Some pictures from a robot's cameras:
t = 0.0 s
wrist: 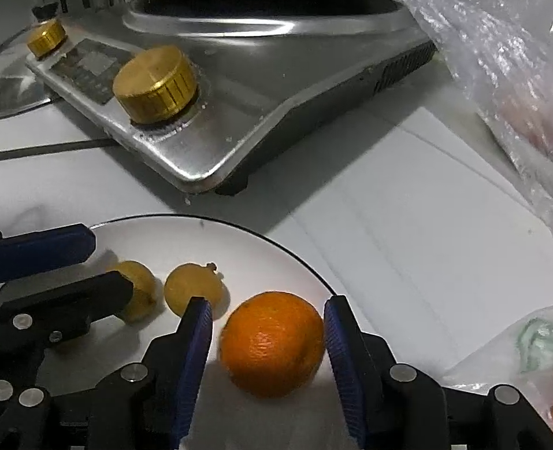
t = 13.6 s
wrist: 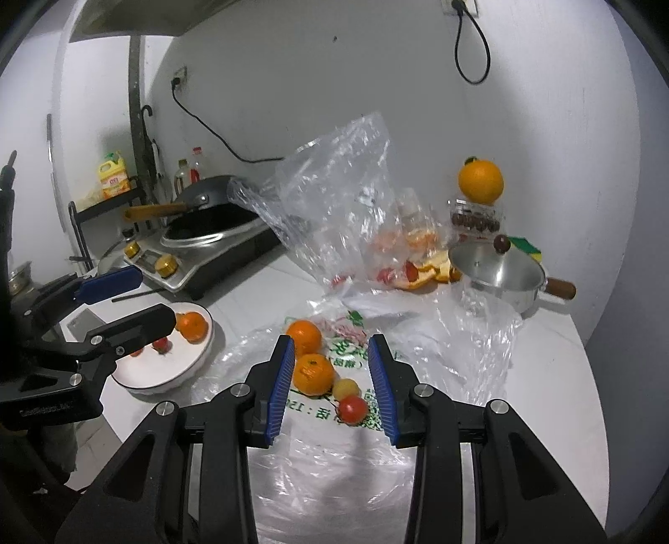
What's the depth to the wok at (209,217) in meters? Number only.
0.510
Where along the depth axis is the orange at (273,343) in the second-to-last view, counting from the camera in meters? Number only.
0.114
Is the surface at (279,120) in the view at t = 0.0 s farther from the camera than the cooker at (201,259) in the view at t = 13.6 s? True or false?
false
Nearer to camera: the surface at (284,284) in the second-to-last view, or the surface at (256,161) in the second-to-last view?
surface at (284,284) in the second-to-last view
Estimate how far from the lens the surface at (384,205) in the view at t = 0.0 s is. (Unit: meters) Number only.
0.220
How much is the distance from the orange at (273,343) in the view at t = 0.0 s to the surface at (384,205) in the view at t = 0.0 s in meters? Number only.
0.138
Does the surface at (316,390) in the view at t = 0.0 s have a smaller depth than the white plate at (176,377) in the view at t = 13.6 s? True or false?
true
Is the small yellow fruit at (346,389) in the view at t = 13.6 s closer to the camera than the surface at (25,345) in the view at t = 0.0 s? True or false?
false
